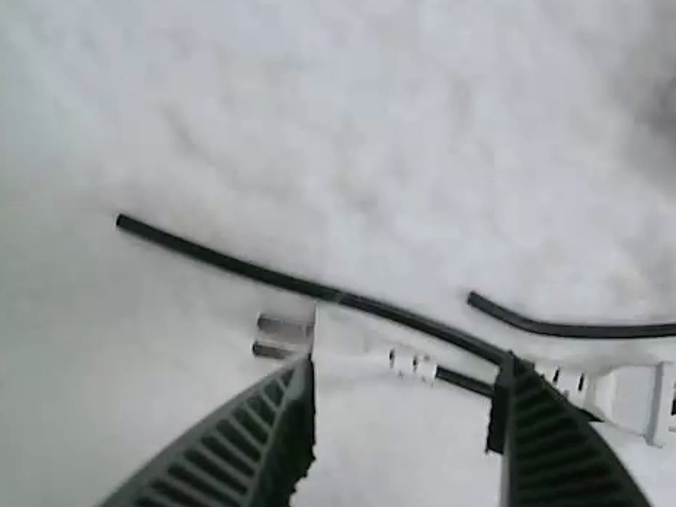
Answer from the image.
Work out how far the table at (326, 70) is from the spot at (420, 67). Answer: Approximately 26 millimetres
How far is the table at (326, 70) from where the picture was taken? Answer: Approximately 180 millimetres
From where this photo was taken, how far away is the spot at (420, 67)? Answer: Approximately 176 millimetres
I'd like the distance from the camera to the spot at (226, 69). Answer: Approximately 184 millimetres
Please report the distance between the lens and the spot at (114, 167). Answer: Approximately 197 millimetres
